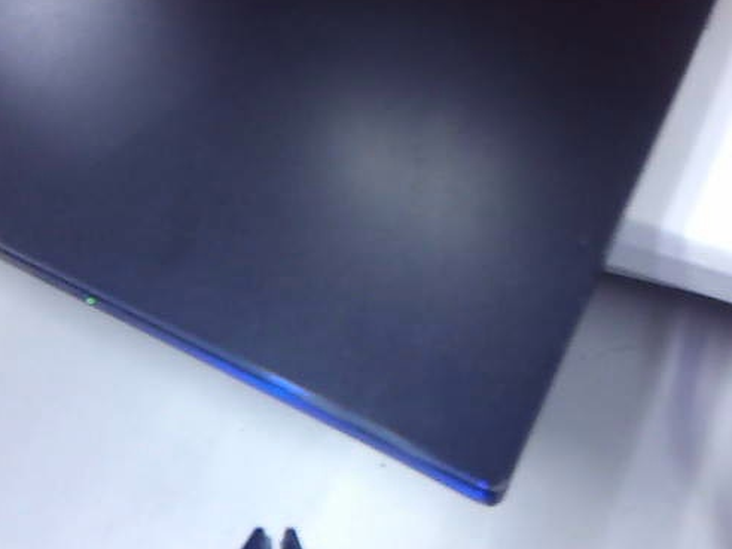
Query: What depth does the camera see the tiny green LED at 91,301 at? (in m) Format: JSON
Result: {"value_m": 0.120}
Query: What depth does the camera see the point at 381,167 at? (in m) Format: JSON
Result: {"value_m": 0.123}
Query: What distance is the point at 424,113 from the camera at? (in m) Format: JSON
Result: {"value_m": 0.129}
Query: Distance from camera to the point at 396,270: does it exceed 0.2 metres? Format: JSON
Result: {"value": false}
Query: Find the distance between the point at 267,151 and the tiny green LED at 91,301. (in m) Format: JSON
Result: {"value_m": 0.042}
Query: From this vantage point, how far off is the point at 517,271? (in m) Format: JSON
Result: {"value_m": 0.110}
